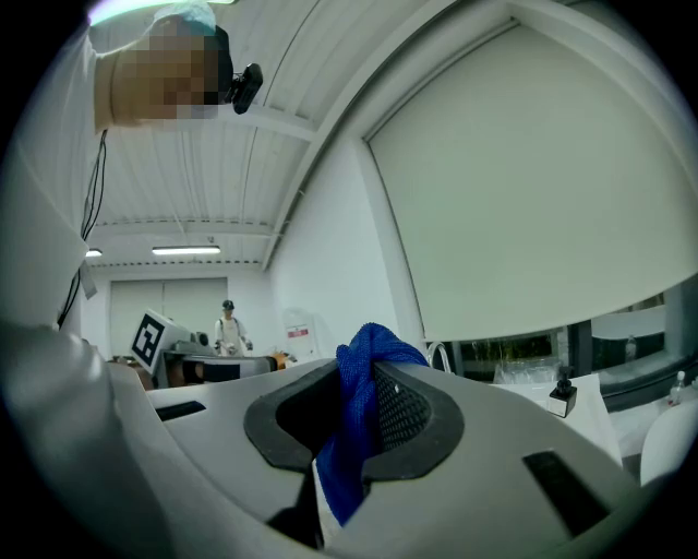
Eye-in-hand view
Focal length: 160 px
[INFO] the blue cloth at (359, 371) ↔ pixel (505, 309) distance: 2.6 ft
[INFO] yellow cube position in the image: not in view
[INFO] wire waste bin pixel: not in the image
